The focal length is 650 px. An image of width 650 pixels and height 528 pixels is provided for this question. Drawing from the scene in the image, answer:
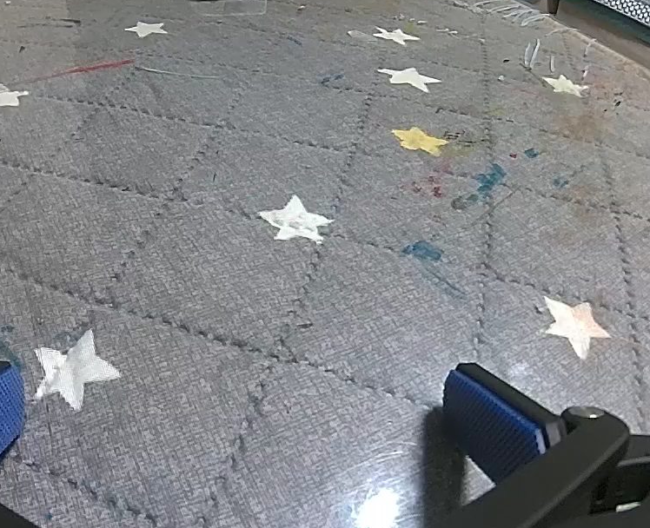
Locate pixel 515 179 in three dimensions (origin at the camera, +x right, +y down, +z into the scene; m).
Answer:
(0.077, -0.032, 0.248)

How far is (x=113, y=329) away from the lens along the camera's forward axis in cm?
17.1

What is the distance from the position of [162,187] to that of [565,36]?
0.972 ft

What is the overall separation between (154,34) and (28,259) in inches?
7.39

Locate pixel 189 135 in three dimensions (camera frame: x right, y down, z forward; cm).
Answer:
(-5.4, -5.1, 25.0)

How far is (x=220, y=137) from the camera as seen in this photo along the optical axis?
251 millimetres

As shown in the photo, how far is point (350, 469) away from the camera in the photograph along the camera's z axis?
0.484 feet

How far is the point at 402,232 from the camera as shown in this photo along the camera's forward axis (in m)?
0.21

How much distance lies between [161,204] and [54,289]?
5.2 cm

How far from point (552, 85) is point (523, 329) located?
18.6 cm

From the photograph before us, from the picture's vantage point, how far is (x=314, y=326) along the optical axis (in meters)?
0.18

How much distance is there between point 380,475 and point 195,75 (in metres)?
0.21

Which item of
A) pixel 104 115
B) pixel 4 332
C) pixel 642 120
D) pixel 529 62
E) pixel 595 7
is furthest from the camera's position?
pixel 595 7

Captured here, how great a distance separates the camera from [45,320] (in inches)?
6.71

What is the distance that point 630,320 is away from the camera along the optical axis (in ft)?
0.63

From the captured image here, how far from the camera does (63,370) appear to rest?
0.16 meters

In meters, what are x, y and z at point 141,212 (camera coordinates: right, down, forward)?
(-0.062, -0.017, 0.211)

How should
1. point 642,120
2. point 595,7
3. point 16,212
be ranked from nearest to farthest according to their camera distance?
point 16,212 < point 642,120 < point 595,7

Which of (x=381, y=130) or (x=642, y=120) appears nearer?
(x=381, y=130)

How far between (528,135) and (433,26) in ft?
0.42

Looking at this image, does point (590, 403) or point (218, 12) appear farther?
point (218, 12)

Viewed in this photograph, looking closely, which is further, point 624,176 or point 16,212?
point 624,176

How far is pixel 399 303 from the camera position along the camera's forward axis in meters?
0.19
